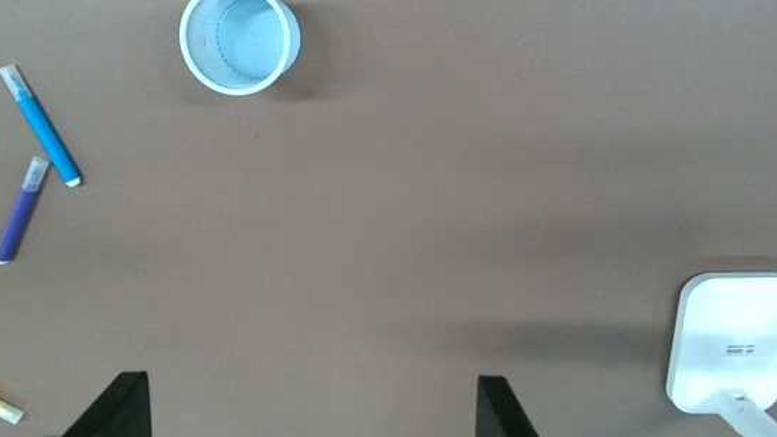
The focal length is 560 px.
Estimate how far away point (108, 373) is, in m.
0.643
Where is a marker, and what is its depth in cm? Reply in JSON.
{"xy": [32, 111], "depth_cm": 55.4}
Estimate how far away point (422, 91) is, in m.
0.544
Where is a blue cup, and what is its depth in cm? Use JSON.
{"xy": [240, 33], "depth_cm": 52.9}
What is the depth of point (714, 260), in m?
0.583
